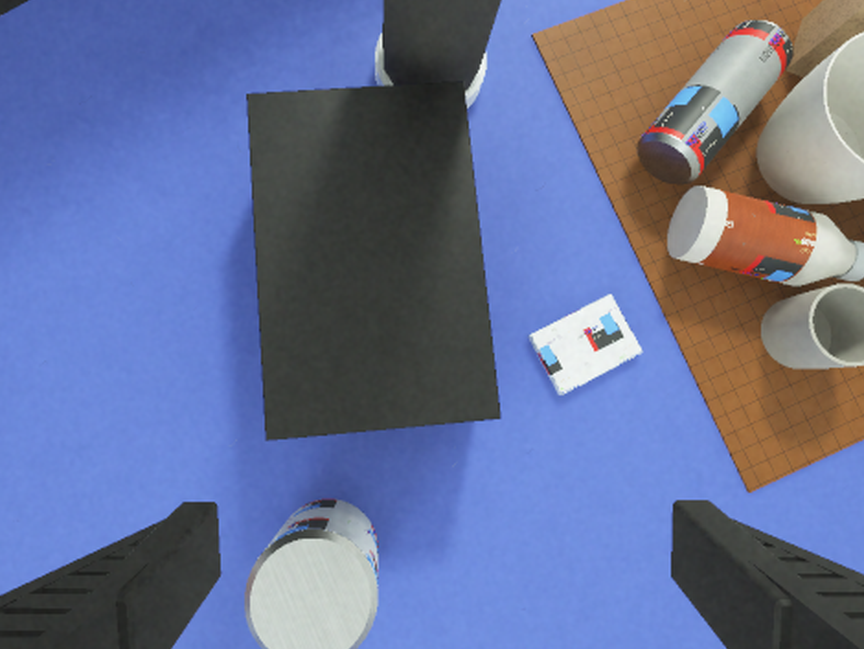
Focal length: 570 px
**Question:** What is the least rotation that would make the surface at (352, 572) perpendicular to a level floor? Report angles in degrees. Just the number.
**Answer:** 89

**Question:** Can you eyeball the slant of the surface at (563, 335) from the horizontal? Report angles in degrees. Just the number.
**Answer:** 0

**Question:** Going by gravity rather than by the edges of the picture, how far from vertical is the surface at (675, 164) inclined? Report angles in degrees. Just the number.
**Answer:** 0

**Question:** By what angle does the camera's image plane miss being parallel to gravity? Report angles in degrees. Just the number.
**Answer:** 81

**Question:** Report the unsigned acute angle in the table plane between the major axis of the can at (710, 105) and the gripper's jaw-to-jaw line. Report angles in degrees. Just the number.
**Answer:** 49

